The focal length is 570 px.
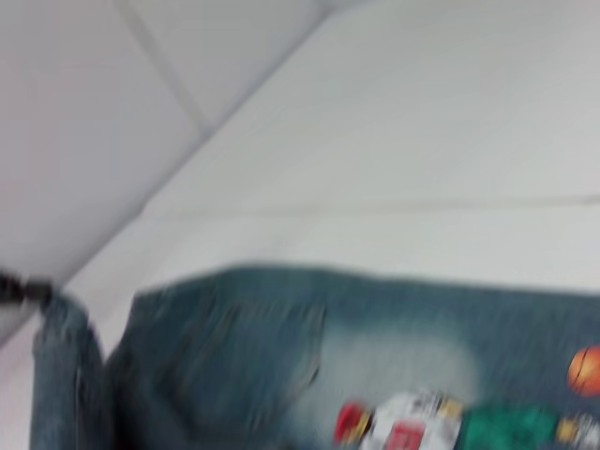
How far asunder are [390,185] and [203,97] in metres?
0.536

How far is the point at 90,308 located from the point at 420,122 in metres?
0.485

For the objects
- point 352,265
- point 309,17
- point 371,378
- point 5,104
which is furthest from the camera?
point 309,17

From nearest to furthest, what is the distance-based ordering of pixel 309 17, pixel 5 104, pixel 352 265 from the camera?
pixel 352 265 → pixel 5 104 → pixel 309 17

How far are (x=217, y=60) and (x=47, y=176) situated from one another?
0.365 meters

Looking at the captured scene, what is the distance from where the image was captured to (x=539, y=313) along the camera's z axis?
34.7cm

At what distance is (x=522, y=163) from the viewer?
0.480 meters

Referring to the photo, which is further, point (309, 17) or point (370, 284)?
point (309, 17)

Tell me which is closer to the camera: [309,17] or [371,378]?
[371,378]

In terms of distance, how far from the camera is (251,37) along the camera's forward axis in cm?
106.9

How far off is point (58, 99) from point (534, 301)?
0.727 m

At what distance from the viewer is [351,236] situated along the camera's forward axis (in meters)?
0.541

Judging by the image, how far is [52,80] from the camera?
82.2 centimetres

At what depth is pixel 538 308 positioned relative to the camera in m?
0.350

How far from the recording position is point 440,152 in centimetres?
57.2

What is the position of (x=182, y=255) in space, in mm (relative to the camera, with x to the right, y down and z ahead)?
(-159, 37, 733)

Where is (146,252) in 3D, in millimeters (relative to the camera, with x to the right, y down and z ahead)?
(-226, 37, 807)

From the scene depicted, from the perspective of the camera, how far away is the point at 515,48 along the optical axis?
65.4 centimetres

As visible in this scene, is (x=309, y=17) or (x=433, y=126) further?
(x=309, y=17)

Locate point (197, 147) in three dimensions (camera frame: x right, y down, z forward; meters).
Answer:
(-0.191, -0.139, 1.001)

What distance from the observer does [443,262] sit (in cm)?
43.8

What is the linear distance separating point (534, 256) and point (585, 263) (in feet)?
0.116

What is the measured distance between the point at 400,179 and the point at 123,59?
0.542 meters
